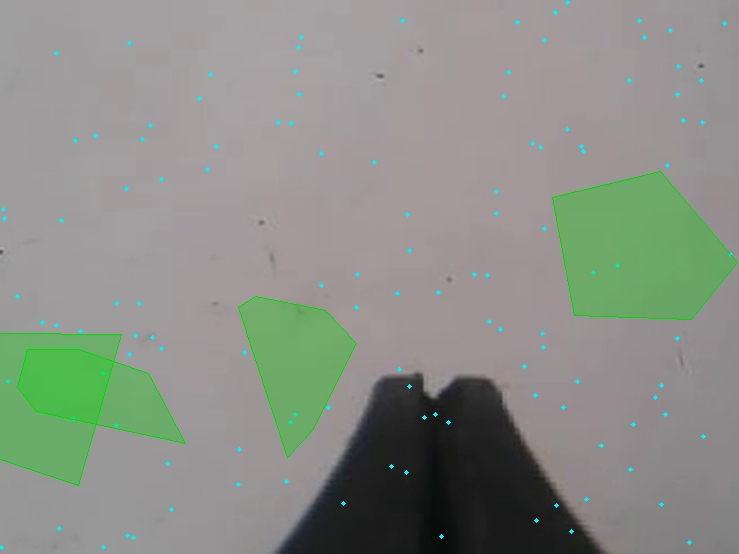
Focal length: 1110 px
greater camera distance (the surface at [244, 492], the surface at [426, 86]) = the surface at [426, 86]
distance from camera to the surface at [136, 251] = 28.3 centimeters
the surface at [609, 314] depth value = 26.3 centimeters
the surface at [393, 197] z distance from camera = 28.9 centimeters
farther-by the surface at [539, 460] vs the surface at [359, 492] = 14.8 centimeters
